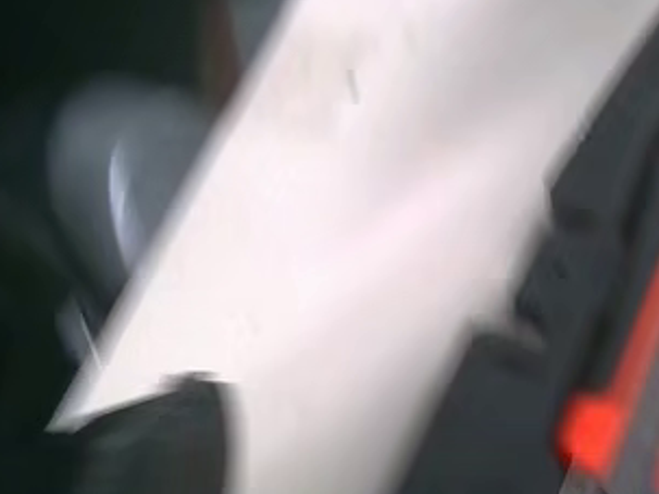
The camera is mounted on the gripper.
1. What's the z-distance of the spot at pixel <431, 268> from the camera (metres)? Reply in plain English.
The distance between the camera and the spot at pixel <431, 268> comes out to 0.209 metres.
2. Depth to the spot at pixel <655, 362>, please. Give it in metres. Reply in plain English.
From the viewpoint of this photo, the spot at pixel <655, 362> is 0.162 metres away.
3. What's the depth of the spot at pixel <366, 33> in this frame (metres)? Reply in plain English.
The spot at pixel <366, 33> appears at a camera distance of 0.267 metres.
